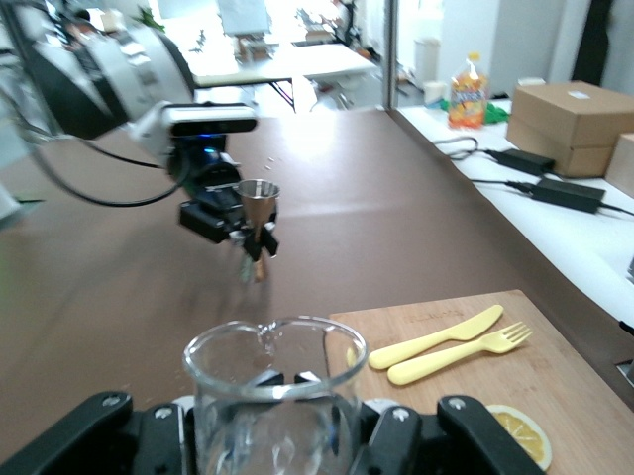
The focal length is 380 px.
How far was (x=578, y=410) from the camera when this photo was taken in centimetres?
32.9

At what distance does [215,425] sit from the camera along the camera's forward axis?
10.2 centimetres

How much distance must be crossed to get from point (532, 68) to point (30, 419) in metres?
2.964

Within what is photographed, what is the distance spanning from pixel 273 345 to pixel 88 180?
3.192 feet

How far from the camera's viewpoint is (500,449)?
0.087 metres

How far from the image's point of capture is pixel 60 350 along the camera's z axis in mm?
453

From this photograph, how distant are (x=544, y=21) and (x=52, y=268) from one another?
2856mm

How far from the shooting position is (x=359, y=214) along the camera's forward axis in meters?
0.696

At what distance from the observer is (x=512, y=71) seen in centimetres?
247.6

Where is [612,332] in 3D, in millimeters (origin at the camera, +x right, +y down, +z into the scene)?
(319, 101, 414)

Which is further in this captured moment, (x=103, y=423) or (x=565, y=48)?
(x=565, y=48)

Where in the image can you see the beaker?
(273, 381)

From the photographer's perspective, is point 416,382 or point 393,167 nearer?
point 416,382

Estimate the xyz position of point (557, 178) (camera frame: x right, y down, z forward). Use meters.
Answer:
(0.487, -0.124, 0.780)

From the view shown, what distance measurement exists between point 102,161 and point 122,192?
0.903 ft

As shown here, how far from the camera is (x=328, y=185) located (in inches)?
32.08

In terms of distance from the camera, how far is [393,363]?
37.8cm

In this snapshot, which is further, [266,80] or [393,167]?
[266,80]
